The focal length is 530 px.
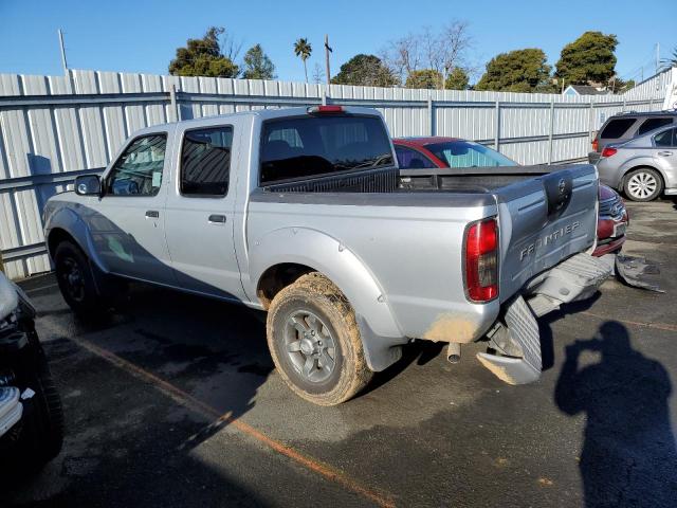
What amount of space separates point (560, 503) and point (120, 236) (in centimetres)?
417

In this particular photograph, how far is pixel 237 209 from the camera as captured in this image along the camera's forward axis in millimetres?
3814

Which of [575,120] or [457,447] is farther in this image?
[575,120]

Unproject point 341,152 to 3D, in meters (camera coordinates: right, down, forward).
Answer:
(0.02, -0.84, 4.45)

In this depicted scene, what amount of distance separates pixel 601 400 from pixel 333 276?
1953mm

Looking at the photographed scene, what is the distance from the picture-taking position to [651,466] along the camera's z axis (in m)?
2.81

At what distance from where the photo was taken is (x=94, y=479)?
2.93 metres

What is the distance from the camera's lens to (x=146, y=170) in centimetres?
476

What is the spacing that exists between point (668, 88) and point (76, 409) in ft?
87.1

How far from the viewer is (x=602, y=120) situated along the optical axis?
21359 millimetres

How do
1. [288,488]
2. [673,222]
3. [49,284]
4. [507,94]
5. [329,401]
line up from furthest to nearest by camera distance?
[507,94], [673,222], [49,284], [329,401], [288,488]

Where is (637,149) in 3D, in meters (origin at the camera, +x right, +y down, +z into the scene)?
(6.34, -2.21, 11.30)

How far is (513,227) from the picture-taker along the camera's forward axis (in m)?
2.89

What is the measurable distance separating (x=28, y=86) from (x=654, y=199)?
39.9 ft

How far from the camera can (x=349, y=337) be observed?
10.7ft

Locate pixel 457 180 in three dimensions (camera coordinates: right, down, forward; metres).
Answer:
(1.15, -0.71, 5.16)

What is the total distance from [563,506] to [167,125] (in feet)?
12.9

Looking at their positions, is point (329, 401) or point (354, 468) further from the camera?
point (329, 401)

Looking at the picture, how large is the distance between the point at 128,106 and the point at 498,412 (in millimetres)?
7304

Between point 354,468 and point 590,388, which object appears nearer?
point 354,468

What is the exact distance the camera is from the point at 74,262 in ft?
18.5

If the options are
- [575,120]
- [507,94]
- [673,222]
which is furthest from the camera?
[575,120]

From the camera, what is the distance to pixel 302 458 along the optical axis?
9.96 ft
